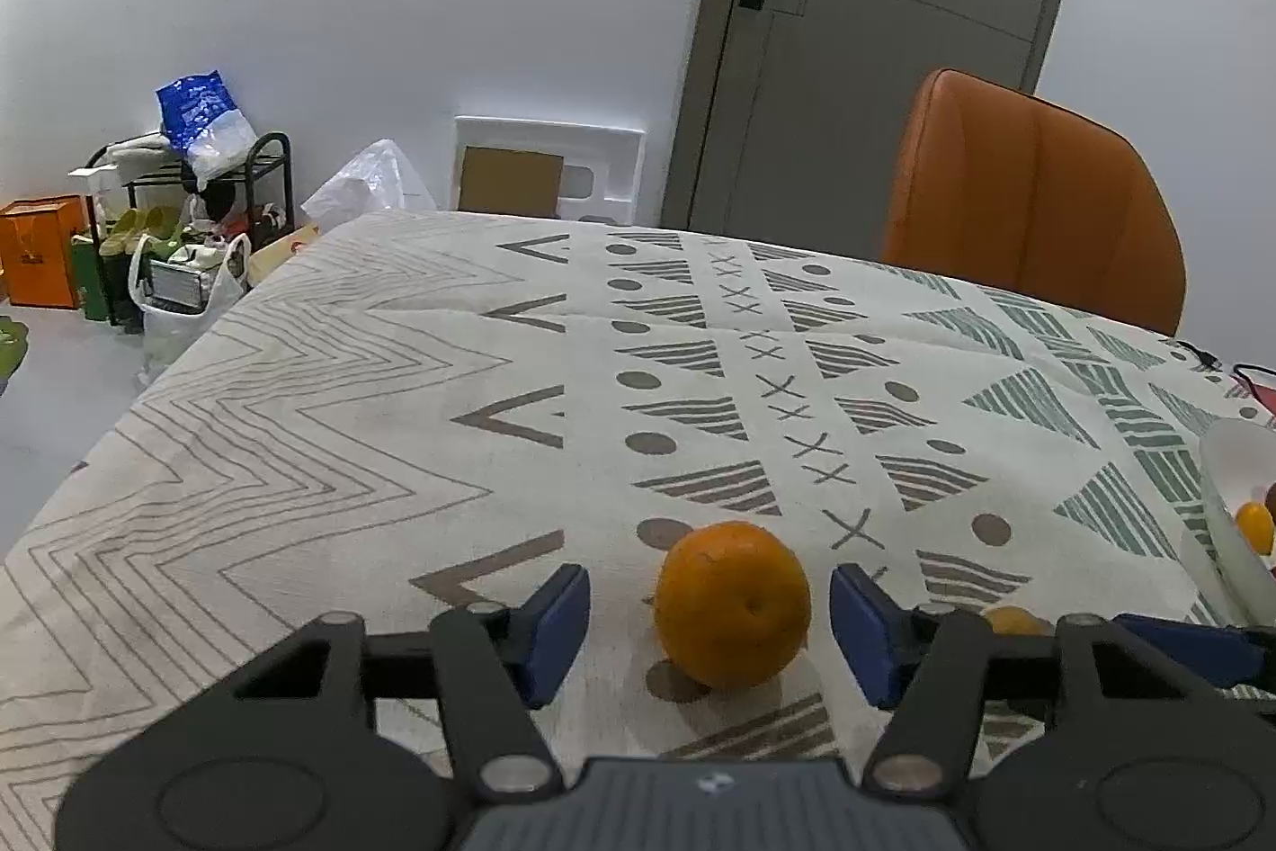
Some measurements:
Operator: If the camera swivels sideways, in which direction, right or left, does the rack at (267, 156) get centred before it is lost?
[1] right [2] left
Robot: [2]
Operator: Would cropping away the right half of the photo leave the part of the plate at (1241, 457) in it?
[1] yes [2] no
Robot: [2]
